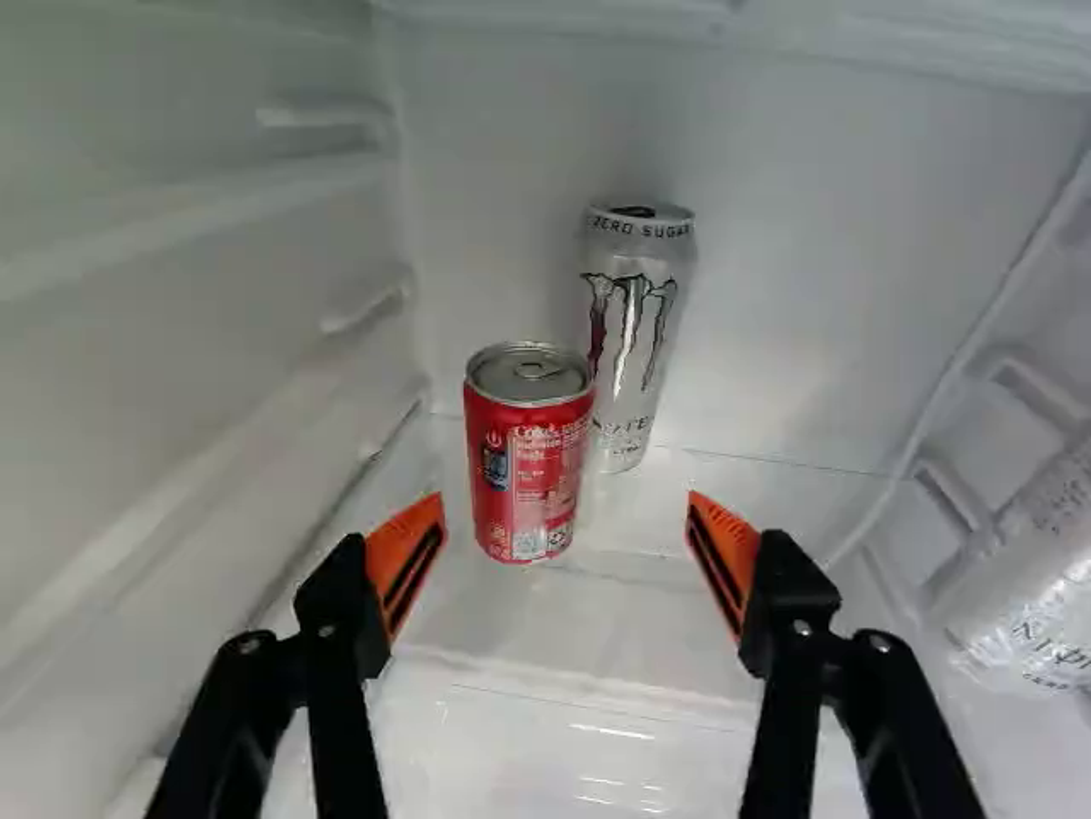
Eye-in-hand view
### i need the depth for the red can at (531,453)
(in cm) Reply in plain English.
I'd estimate 16.4 cm.

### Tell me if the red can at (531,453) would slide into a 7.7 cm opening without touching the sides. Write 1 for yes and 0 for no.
1

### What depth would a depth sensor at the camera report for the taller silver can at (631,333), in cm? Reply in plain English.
I'd say 20.4 cm.

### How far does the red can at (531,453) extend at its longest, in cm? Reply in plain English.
Looks like 11.0 cm.

